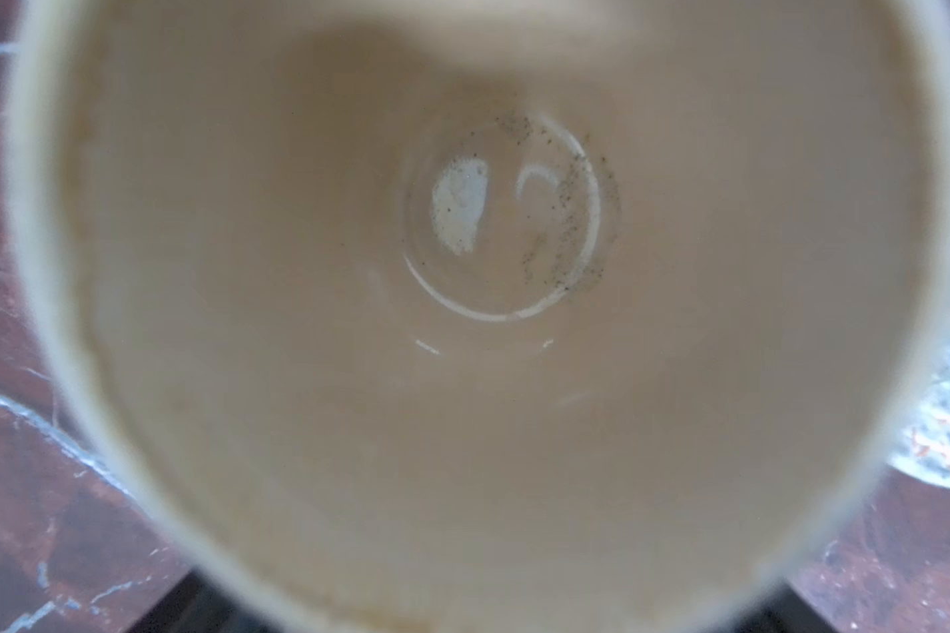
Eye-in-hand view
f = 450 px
- How far does the TCP still need to travel forward to reach the level of the speckled cup at pixel [485, 199]? Use millimeters.
- 51 millimetres
- Tell me the horizontal and vertical moves to align the end effector with the speckled cup at pixel [485, 199]. Use millimeters.
- right 2 millimetres, then up 47 millimetres
